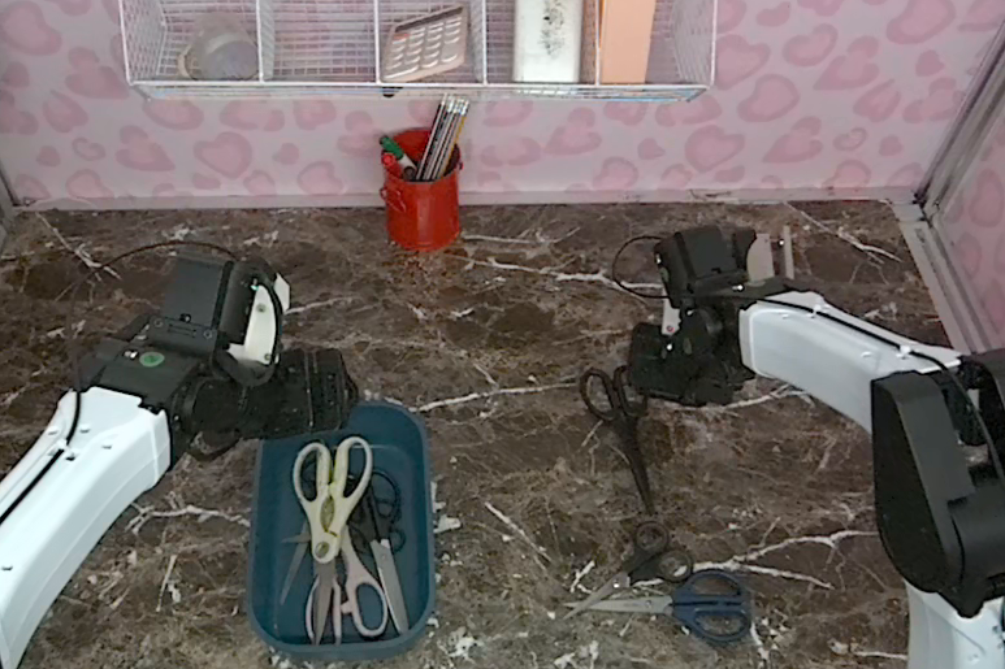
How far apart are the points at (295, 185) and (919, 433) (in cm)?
86.0
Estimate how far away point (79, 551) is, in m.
0.530
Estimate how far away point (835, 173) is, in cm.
125.1
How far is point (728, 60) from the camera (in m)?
1.118
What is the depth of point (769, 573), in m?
0.921
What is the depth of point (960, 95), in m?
1.152
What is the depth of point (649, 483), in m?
0.978
